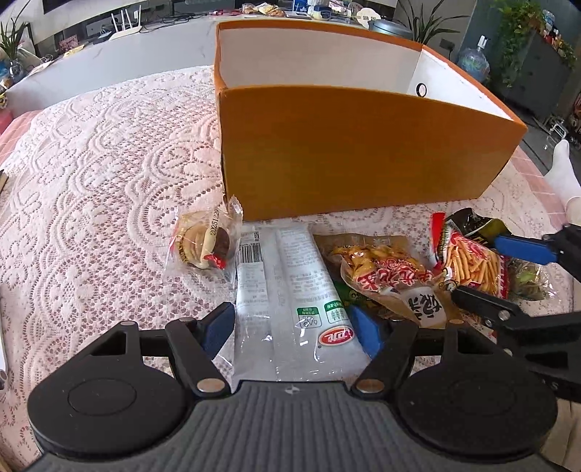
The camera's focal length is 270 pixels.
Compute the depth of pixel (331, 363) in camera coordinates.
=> It's about 11.4 centimetres away.
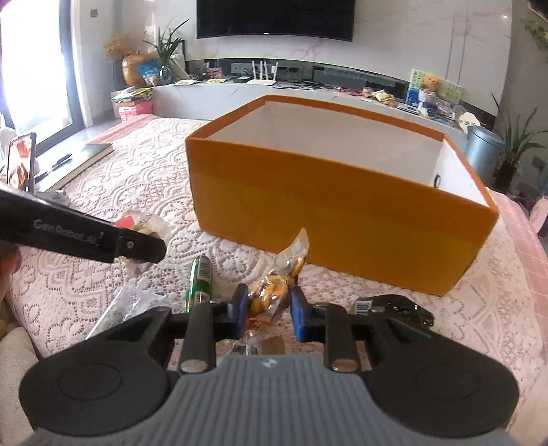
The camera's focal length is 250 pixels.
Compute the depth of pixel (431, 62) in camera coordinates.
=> It's about 121.8 centimetres away.
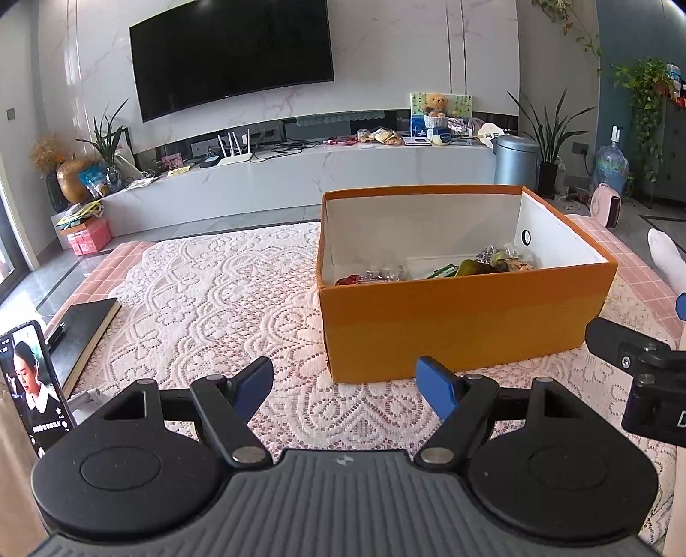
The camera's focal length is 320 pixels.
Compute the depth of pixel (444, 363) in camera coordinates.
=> It's about 28.9 centimetres away.
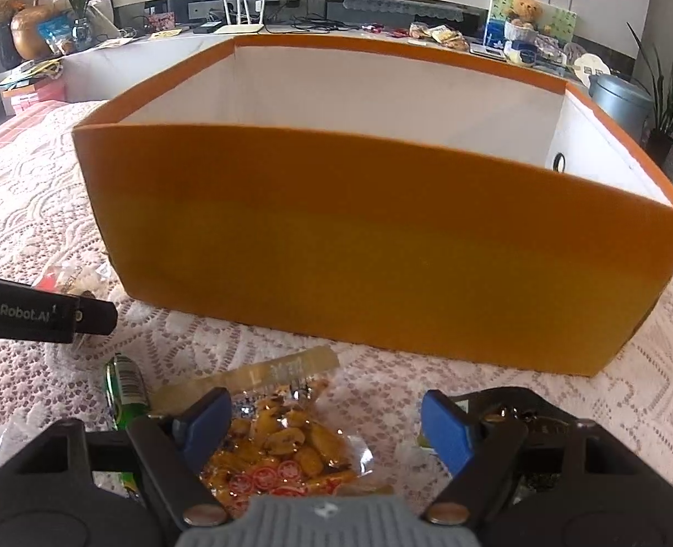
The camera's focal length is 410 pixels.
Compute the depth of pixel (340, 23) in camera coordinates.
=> It's about 163.6 centimetres away.
